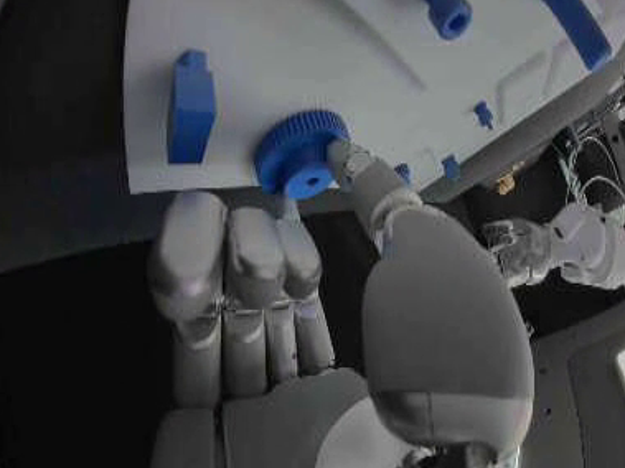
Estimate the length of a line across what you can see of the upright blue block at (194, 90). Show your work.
True span ≈ 3.2 cm
Edges: (187, 163), (198, 50)
Span in pixels = sqrt((198 - 187)^2 + (163 - 50)^2) = 114 px
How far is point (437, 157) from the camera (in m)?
0.25
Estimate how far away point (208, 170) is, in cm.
12.1
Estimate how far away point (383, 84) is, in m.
0.11
